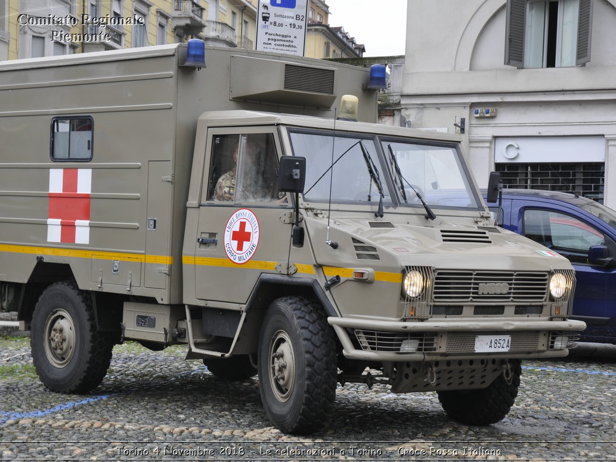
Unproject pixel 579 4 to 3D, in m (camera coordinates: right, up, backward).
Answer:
(5.81, 4.84, -18.82)

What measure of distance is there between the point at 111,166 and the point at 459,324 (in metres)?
3.69

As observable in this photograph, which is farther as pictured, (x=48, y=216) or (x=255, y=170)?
(x=48, y=216)

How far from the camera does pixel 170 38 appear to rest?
41105 mm

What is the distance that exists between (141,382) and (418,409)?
113 inches

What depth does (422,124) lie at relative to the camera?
20230 millimetres

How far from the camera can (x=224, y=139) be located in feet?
24.0

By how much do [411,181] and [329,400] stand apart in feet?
6.53

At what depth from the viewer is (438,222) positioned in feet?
23.1

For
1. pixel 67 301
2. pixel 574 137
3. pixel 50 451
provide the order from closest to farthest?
pixel 50 451, pixel 67 301, pixel 574 137

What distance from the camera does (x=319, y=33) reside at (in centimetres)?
6825

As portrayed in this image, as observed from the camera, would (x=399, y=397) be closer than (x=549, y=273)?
No

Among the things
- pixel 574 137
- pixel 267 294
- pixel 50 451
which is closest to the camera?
pixel 50 451

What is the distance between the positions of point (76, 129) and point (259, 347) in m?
3.01

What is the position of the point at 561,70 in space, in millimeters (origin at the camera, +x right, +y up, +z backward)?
(5476, 3469, -18991)

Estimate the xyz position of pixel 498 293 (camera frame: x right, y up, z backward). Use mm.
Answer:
(1346, -443, -6224)

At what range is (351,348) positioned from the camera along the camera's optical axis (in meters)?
6.02

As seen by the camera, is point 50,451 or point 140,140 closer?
point 50,451

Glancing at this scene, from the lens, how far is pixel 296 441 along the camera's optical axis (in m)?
6.28

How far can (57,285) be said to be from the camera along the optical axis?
8535 millimetres

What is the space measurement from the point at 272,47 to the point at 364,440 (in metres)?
5.72

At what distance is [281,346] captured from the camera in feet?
21.6

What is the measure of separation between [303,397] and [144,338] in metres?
2.24
